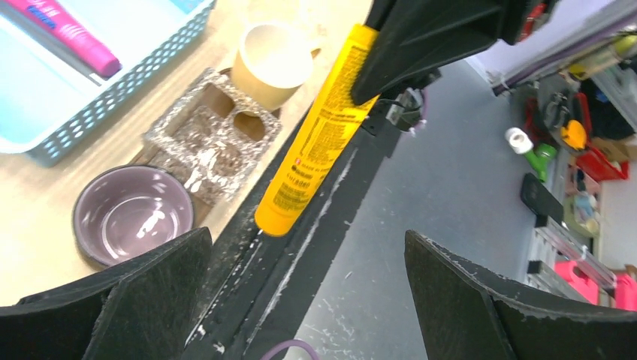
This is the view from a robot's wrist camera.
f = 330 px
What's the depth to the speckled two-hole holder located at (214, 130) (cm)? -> 32.2 cm
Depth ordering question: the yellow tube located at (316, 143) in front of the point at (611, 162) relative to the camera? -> yes
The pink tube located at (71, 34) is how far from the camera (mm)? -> 352 mm
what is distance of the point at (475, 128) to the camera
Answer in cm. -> 69.2 cm
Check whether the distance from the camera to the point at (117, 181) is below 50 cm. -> yes
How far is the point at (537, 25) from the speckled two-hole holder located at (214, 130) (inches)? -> 10.6 in
